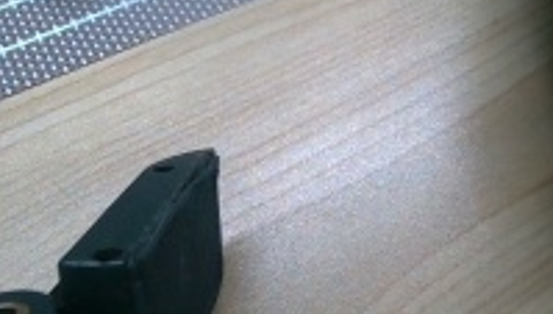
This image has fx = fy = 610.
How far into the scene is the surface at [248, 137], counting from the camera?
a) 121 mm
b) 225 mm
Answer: a) 121 mm
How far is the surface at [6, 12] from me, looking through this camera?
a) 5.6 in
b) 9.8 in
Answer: a) 5.6 in
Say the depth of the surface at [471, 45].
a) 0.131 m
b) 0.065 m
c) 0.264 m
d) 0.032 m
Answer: a) 0.131 m
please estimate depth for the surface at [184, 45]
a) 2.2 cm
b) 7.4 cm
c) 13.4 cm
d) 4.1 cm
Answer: c) 13.4 cm
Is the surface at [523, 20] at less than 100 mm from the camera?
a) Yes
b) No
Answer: b) No
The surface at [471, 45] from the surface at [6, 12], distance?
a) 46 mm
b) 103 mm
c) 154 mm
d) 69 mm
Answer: b) 103 mm
